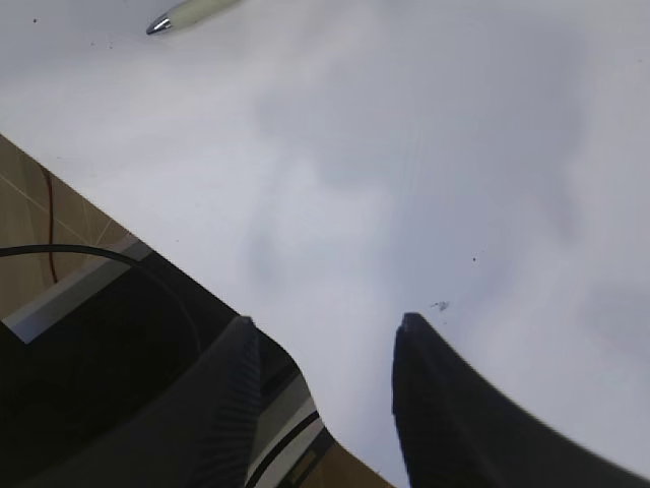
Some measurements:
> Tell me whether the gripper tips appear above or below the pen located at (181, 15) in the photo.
Below
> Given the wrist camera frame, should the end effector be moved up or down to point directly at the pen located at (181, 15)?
Up
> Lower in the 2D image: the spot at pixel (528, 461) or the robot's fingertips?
The spot at pixel (528, 461)
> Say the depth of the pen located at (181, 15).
Around 275 millimeters
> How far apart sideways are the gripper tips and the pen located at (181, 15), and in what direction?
Left by 73 millimeters
